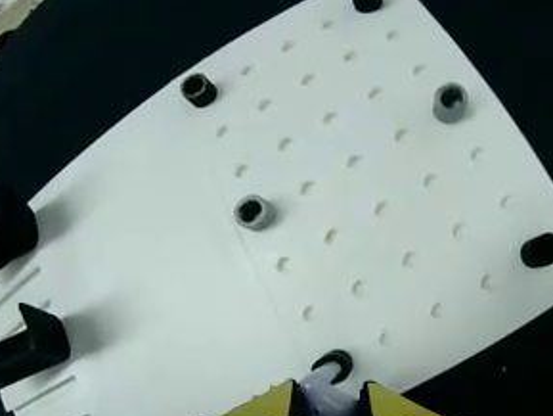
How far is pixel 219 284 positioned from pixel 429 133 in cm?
9.7

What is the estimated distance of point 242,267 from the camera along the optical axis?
0.150 m

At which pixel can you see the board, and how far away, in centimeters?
(343, 213), 14.1 centimeters

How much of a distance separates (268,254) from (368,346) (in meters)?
0.049

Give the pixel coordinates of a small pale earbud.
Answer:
[328,401]

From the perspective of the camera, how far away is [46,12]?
0.254 metres

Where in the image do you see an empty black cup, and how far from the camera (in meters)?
(333, 365), 0.126 meters

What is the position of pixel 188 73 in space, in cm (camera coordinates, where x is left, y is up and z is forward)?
(4.1, 6.1, 17.6)

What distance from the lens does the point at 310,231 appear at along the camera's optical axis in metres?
0.144

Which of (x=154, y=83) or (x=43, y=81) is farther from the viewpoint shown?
(x=43, y=81)

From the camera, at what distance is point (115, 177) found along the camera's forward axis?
178mm

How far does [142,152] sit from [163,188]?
0.023 metres

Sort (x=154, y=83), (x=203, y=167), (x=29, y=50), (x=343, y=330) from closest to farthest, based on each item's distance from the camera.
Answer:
(x=343, y=330) → (x=203, y=167) → (x=154, y=83) → (x=29, y=50)

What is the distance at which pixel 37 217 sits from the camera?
19.4 cm

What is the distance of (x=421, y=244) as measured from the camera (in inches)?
5.15

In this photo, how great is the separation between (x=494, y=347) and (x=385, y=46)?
12.3cm

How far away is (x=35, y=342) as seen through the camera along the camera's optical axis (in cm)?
14.0

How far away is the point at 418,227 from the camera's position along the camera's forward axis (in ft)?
0.434

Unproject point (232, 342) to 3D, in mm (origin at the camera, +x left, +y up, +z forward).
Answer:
(17, -50, 146)

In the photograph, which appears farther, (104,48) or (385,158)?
(104,48)
